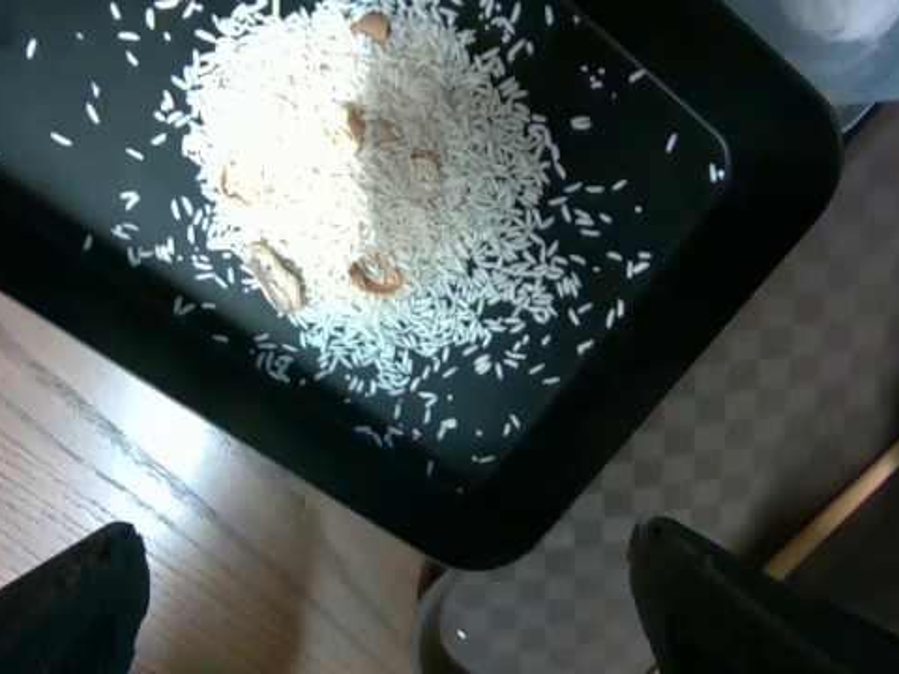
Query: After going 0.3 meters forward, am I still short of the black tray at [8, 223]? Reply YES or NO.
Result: NO
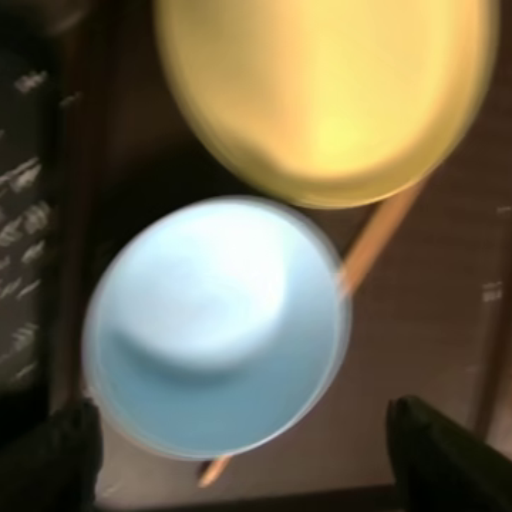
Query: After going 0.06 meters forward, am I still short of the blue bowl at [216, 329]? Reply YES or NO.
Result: YES
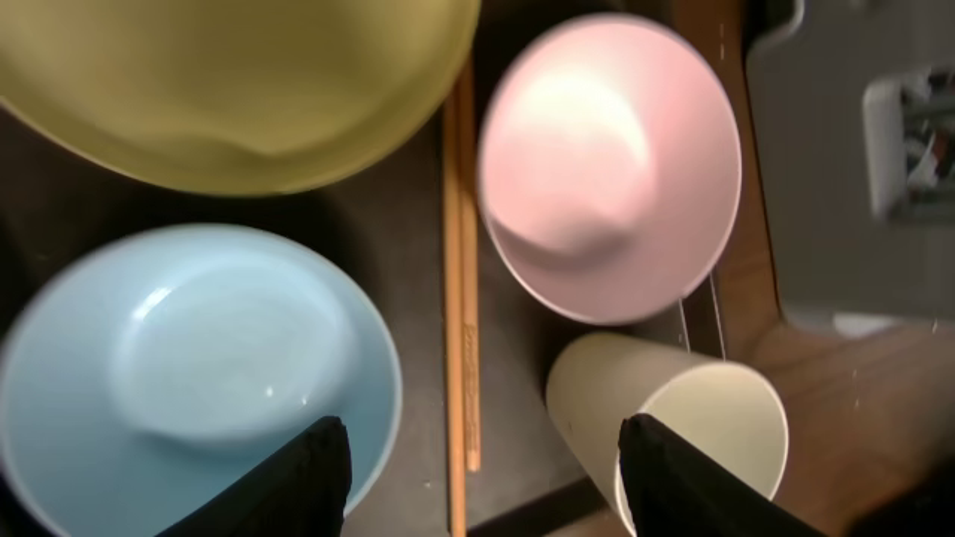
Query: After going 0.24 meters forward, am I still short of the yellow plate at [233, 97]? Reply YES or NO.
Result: NO
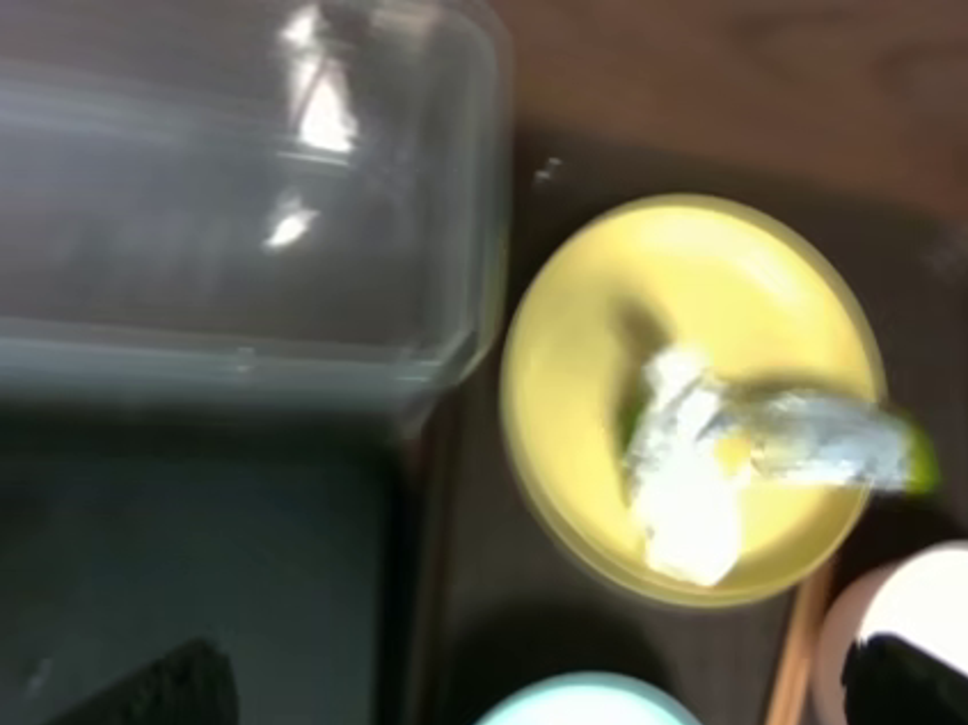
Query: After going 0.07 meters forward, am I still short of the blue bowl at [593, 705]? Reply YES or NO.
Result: YES
